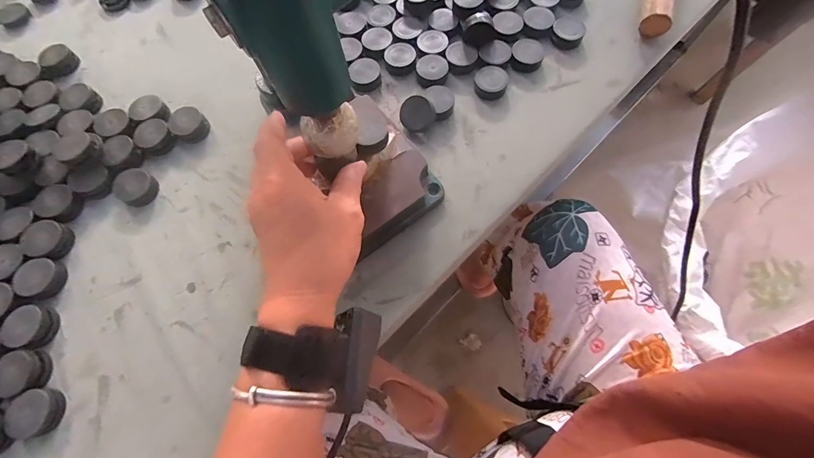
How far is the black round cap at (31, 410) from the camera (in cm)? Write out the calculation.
Edge pixels: (4, 413), (64, 413)
Actual span ≈ 4.5 cm
Span in pixels = 64 − 4 = 60 px
Focal length ≈ 360 px
Distance from the camera = focal length × actual span / span in pixels = 360 × 4.5 / 60 = 27.0 cm
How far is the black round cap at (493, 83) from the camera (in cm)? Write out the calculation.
Edge pixels: (473, 80), (509, 80)
Actual span ≈ 3.6 cm
Span in pixels = 509 − 473 = 36 px
Distance from the camera = focal length × actual span / span in pixels = 360 × 3.6 / 36 = 36.0 cm
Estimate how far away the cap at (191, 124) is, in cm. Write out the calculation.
Edge pixels: (167, 124), (210, 124)
Actual span ≈ 4.3 cm
Span in pixels = 210 − 167 = 43 px
Distance from the camera = focal length × actual span / span in pixels = 360 × 4.3 / 43 = 36.0 cm
